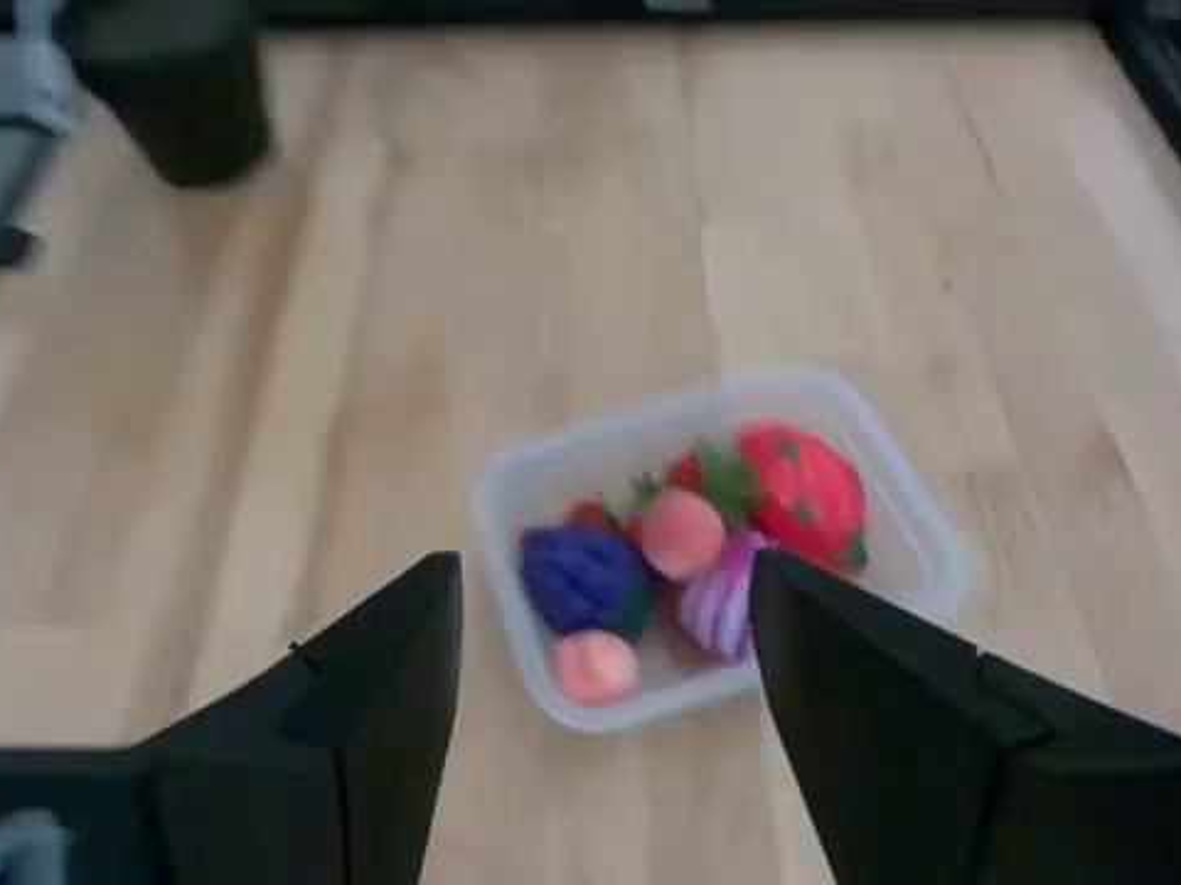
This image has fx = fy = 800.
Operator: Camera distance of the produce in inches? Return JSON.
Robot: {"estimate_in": 11.6}
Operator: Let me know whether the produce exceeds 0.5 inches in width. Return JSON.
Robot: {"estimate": true}
